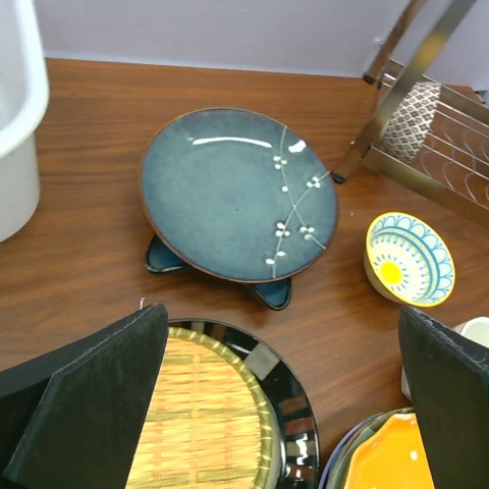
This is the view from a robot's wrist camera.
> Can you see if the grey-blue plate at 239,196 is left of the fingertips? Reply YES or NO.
YES
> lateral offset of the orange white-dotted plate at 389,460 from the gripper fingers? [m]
For the orange white-dotted plate at 389,460: 0.083 metres right.
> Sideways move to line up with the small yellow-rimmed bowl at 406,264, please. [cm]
About 14.2 centimetres right.
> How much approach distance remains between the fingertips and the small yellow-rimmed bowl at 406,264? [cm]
24.4 centimetres more.
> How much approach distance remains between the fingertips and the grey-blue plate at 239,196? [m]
0.248 metres ahead.
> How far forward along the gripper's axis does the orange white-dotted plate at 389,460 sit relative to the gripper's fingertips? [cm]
About 1.0 centimetres.
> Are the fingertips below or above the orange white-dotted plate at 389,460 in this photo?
In the photo, the fingertips are above the orange white-dotted plate at 389,460.
